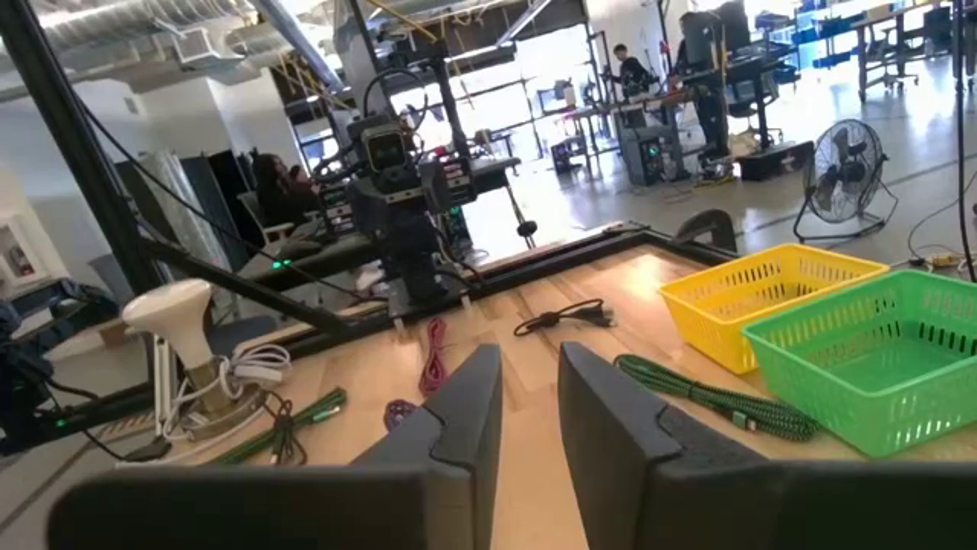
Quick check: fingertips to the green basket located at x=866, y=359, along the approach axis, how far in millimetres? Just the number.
239
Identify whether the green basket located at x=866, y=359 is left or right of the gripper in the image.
right
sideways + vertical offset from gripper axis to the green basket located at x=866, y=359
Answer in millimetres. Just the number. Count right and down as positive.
(286, 138)
